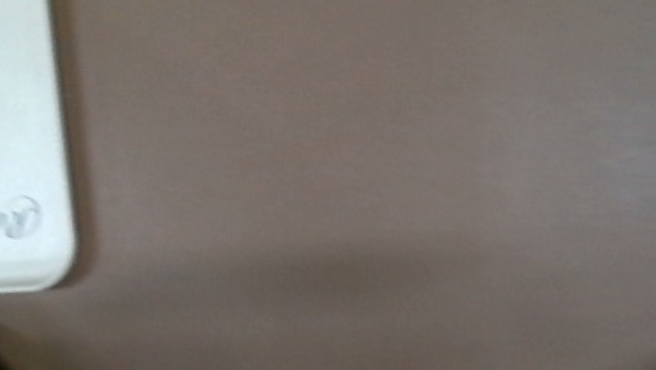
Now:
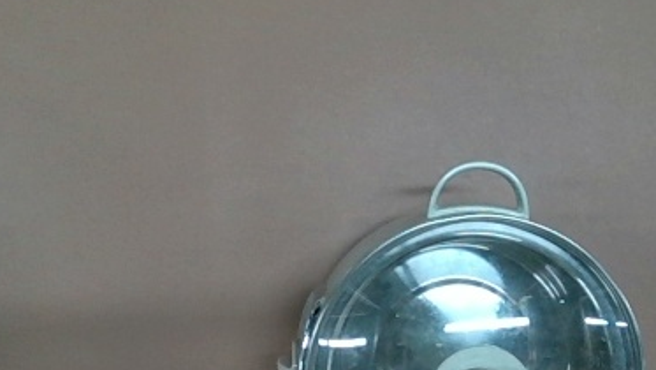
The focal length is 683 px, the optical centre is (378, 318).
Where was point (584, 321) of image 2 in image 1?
out of view
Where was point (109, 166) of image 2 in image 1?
[351, 233]
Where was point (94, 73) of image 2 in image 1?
[333, 105]
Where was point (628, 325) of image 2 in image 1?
out of view
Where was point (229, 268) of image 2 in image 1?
out of view
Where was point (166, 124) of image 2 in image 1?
[431, 173]
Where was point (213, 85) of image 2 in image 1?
[500, 117]
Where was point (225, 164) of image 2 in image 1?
[513, 229]
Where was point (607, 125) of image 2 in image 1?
out of view
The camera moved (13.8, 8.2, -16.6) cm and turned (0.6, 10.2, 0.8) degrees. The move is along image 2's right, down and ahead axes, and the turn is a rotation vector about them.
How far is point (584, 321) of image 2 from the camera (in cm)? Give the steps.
Match in image 1: out of view, so can't triangulate
Depth ≈ 51.7 cm
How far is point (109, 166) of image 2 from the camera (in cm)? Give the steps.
Match in image 1: (351, 233)
Lens distortion: small
Corrected for the turn = (351, 233) rotated by (-0.6, -10.2, -0.8) degrees = (226, 240)
Parallax in x = 226 - 109 = 117 px
Pixels from centre = 226 - 378 = -152 px
Depth = (focal length × move right - pixels from centre × move ahead) / parallax = (683 × 13.8 - (-152) × (-16.6)) / 117 = (9425.4 - 2523.2) / 117 = 6902.2 / 117 = 59.0 cm
